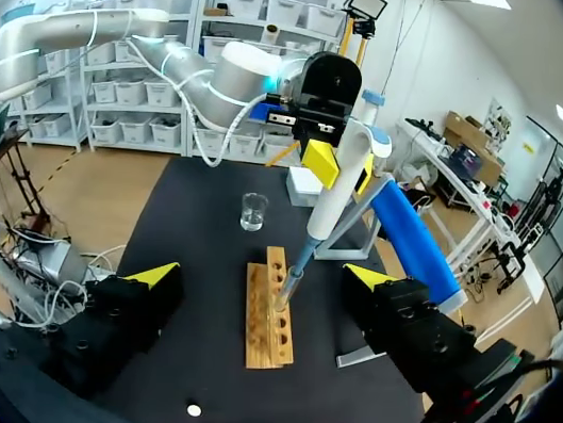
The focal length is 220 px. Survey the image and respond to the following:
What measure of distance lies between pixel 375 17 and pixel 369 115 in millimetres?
1807

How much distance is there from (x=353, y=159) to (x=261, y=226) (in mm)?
476

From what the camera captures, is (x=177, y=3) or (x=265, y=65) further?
(x=177, y=3)

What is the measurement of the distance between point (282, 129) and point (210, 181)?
175.7 cm

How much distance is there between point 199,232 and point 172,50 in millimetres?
461

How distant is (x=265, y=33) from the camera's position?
1.194 metres

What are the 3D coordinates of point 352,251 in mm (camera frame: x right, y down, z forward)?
(199, 115, 600)

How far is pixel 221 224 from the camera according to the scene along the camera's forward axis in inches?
23.18

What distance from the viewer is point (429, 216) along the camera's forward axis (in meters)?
2.325

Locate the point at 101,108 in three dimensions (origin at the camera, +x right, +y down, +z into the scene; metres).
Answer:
(-1.744, -0.965, 1.484)

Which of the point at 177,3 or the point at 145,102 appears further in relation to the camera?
the point at 145,102

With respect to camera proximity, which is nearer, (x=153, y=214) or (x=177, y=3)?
(x=153, y=214)

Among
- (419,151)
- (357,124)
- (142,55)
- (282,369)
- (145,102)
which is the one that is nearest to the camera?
(357,124)

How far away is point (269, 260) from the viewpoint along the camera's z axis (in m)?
0.439

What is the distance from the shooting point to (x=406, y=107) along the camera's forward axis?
7.593ft

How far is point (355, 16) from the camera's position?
44.53 inches

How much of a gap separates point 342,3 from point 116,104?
2.464 metres

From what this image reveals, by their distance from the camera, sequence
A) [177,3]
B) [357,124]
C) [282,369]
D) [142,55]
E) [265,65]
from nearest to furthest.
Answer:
1. [357,124]
2. [265,65]
3. [282,369]
4. [142,55]
5. [177,3]

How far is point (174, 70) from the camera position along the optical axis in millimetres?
370

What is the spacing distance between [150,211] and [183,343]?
373 mm

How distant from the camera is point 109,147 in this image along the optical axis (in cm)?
187.0

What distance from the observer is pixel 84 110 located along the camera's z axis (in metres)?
1.423

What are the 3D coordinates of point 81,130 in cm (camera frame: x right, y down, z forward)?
(-230.6, -87.3, 169.0)
